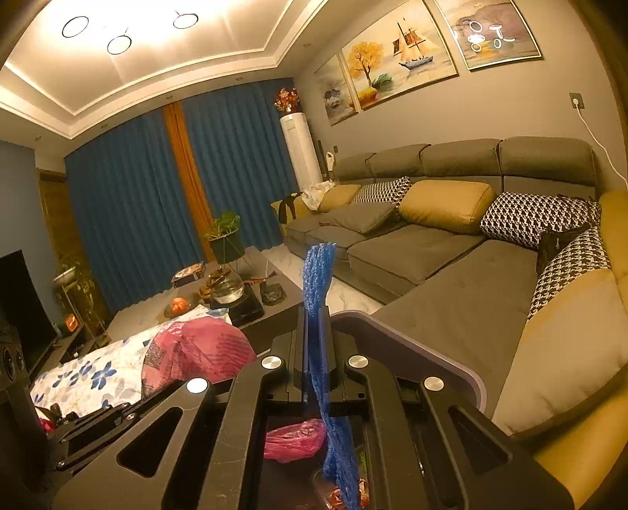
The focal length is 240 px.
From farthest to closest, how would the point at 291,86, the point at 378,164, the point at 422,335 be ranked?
the point at 291,86, the point at 378,164, the point at 422,335

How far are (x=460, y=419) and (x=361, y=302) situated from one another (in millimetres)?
1531

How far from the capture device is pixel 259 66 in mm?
2400

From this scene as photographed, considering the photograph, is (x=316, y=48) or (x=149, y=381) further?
(x=316, y=48)

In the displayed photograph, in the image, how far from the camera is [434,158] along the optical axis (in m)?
1.466

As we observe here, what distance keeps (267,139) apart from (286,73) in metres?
1.108

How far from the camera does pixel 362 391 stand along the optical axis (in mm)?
69

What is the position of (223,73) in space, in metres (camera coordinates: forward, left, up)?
(2.257, 1.113, 2.300)

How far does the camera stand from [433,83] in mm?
1310

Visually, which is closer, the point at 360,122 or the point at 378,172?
the point at 378,172

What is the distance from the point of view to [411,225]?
4.973 ft

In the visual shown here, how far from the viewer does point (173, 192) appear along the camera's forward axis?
2.715m

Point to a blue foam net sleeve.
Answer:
(318,274)

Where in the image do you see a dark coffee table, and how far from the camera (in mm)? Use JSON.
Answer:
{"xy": [280, 321], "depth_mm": 951}

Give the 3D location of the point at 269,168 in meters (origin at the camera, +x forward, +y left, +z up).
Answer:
(3.180, 0.586, 1.226)

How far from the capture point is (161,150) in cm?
252.3

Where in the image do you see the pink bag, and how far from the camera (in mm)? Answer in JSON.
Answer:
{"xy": [199, 349], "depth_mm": 128}

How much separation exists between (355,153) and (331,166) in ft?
1.789

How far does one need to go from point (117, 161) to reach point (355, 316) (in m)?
3.563

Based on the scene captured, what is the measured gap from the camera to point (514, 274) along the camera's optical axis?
659mm

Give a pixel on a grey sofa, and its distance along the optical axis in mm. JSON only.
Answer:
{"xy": [451, 250], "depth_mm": 1041}
